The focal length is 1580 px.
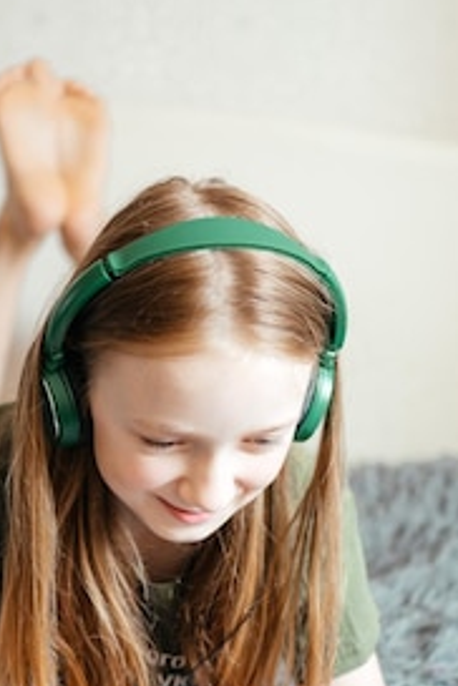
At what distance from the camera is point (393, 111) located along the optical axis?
1756 mm

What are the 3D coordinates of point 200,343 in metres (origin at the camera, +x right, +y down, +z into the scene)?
(-0.02, 0.00, 0.91)

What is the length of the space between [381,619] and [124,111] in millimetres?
618

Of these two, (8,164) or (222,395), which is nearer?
(222,395)

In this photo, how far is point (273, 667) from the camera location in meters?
1.10

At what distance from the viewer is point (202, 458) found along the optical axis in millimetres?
927

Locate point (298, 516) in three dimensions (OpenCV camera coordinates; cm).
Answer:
(5, 12, 108)

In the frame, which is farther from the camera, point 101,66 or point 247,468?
point 101,66

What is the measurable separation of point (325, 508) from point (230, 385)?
7.4 inches

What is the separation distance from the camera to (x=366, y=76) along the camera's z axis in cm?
174

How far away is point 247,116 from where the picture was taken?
171 cm

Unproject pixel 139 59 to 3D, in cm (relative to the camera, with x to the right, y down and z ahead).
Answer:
(-9, -30, 169)

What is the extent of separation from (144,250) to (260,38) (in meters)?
0.84

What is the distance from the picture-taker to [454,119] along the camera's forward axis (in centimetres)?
177

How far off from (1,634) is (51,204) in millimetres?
565

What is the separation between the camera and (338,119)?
1744mm

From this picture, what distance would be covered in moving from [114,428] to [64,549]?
0.46 ft

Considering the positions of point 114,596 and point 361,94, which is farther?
point 361,94

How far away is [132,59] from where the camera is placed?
1.69m

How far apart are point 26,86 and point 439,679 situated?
0.71 meters

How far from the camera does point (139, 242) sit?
0.92 m
